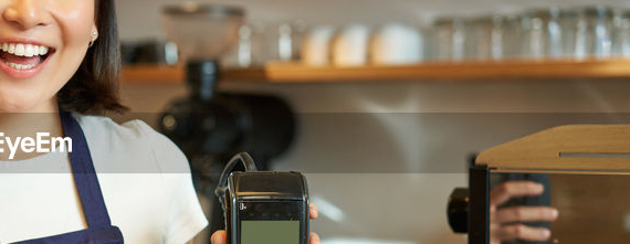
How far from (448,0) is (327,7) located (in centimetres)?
28

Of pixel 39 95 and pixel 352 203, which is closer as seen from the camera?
pixel 39 95

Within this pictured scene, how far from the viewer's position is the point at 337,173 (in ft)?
9.39

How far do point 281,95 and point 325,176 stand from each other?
0.73 ft

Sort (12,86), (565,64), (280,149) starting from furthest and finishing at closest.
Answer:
(280,149) > (565,64) > (12,86)

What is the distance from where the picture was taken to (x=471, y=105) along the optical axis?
261 centimetres

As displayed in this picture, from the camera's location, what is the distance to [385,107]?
265 cm

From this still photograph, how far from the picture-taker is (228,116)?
244 centimetres

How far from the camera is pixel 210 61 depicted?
246 cm

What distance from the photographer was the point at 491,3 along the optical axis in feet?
8.33

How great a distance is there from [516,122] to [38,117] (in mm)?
1404

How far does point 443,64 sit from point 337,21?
404mm

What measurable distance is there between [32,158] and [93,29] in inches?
5.3

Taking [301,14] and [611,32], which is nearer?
[611,32]

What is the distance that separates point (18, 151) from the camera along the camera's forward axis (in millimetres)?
1082

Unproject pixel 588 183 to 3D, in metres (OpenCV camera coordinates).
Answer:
(0.23, 0.05, 1.04)

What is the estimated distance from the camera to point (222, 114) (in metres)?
2.43

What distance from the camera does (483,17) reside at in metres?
2.38

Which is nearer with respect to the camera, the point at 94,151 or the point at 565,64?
the point at 94,151

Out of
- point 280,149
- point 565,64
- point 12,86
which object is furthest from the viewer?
point 280,149

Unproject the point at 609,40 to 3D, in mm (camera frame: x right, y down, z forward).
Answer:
(533, -149, 2264)

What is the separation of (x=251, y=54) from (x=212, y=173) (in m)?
0.36

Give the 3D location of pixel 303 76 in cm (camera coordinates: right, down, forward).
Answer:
(-2, -9, 249)
